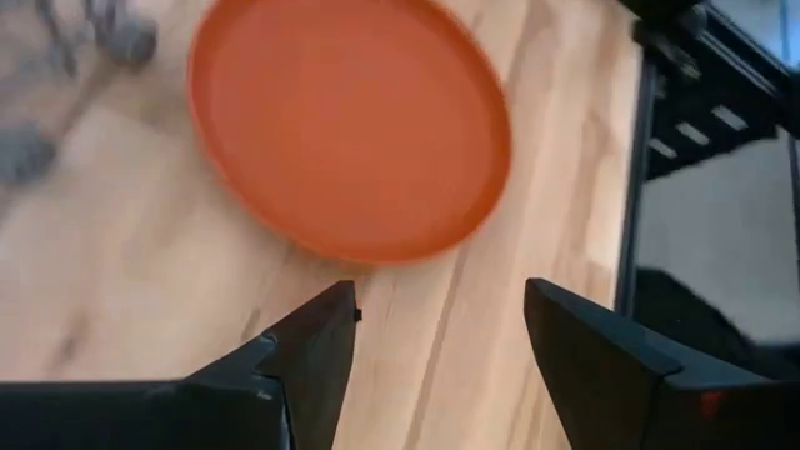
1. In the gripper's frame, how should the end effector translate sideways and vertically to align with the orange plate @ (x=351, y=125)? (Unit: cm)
left by 4.4 centimeters, up by 2.8 centimeters
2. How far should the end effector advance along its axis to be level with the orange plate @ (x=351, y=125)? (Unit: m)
0.176 meters
